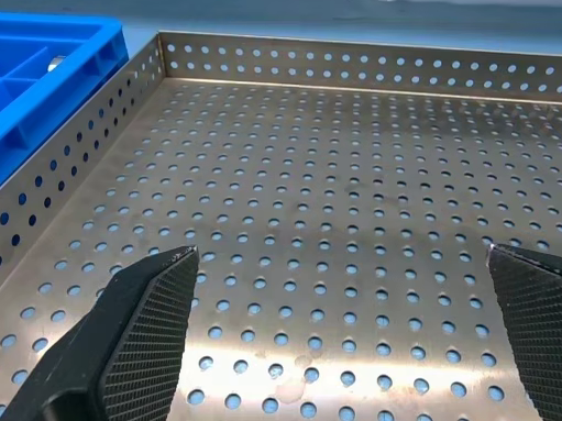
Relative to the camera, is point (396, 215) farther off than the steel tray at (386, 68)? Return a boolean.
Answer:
False
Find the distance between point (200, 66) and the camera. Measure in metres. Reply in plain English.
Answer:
The estimated depth of point (200, 66) from the camera is 0.461m.
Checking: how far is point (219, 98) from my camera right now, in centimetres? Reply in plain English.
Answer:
Point (219, 98) lies at roughly 44.6cm from the camera.
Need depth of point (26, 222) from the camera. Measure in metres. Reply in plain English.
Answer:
In camera coordinates, point (26, 222) has a depth of 0.280m.
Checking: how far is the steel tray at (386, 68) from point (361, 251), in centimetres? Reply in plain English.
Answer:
A straight line from the steel tray at (386, 68) to point (361, 251) would be 23.5cm long.
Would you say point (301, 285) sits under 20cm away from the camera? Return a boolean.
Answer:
False
